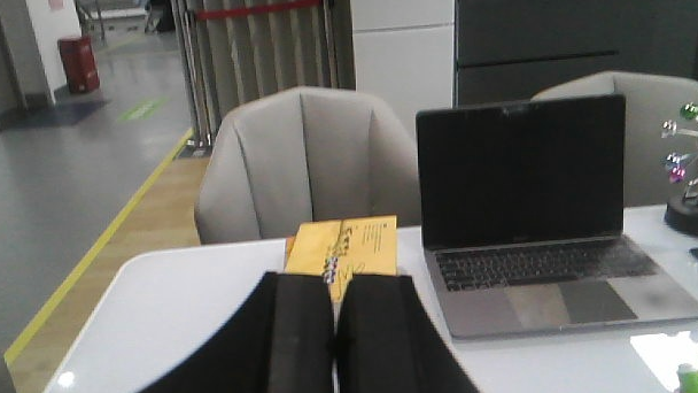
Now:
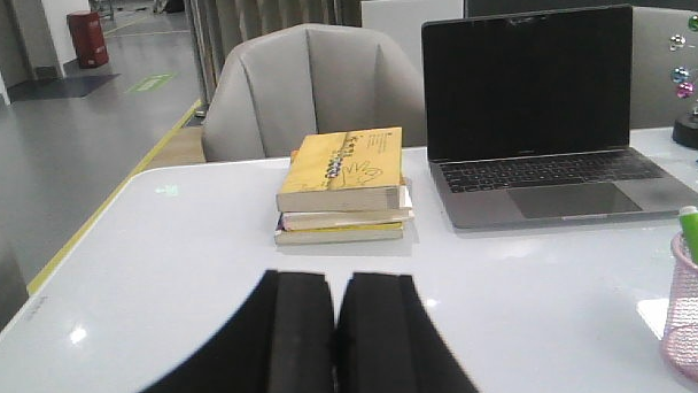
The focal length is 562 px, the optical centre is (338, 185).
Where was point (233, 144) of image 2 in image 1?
[227, 218]
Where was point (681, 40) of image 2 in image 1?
[672, 127]
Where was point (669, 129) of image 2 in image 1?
[662, 208]
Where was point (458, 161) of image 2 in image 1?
[453, 249]
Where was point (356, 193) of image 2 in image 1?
hidden
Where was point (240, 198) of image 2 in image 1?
[234, 292]
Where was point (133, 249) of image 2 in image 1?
[126, 360]
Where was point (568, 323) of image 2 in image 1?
out of view
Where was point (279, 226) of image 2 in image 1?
hidden
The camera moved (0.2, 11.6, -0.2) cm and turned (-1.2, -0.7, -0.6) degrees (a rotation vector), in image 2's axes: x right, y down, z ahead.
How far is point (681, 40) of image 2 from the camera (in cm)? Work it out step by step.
In image 1: (672, 127)
Lens distortion: small
Without the rotation = (672, 127) rotated by (1.2, 0.7, 0.6) degrees = (683, 118)
Disparity in y = 118 - 40 = 78 px
Pixels from centre = 118 - 185 = -67 px
Depth = (focal length * move down - pixels from centre * move ahead) / disparity = (562 * 11.6 - (-67) * (-0.2)) / 78 = (6519.2 - 13.4) / 78 = 6505.8 / 78 = 83.4 cm
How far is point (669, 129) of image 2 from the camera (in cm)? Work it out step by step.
In image 1: (662, 208)
Lens distortion: small
Without the rotation = (662, 208) rotated by (1.2, 0.7, 0.6) degrees = (671, 200)
Disparity in y = 200 - 129 = 71 px
Pixels from centre = 200 - 185 = 15 px
Depth = (focal length * move down - pixels from centre * move ahead) / disparity = (562 * 11.6 - 15 * (-0.2)) / 71 = (6519.2 - (-3)) / 71 = 6522.2 / 71 = 91.9 cm
